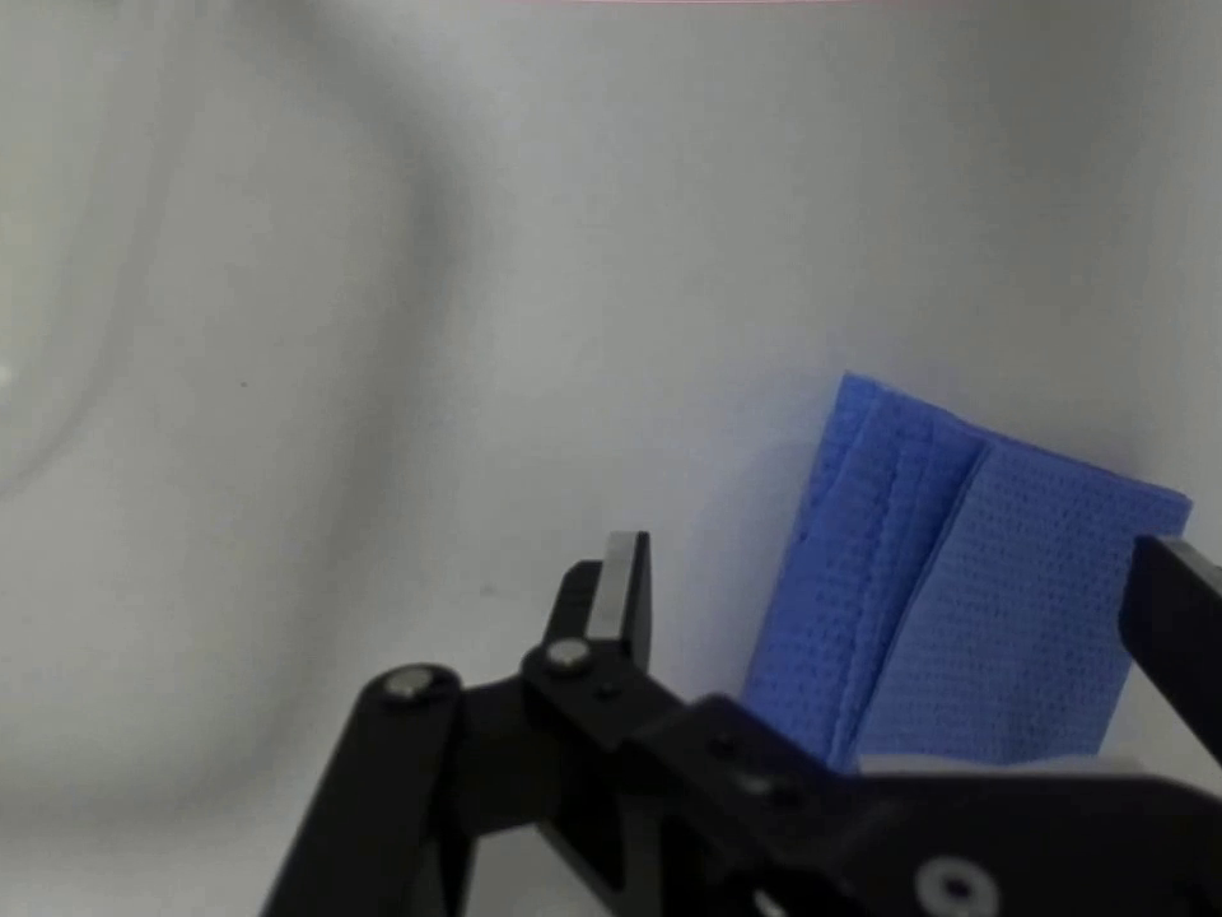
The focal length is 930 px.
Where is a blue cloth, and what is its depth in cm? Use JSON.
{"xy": [936, 651], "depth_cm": 21.4}
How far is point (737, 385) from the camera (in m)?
0.18
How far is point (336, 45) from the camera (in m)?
0.13
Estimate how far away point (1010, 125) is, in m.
0.21
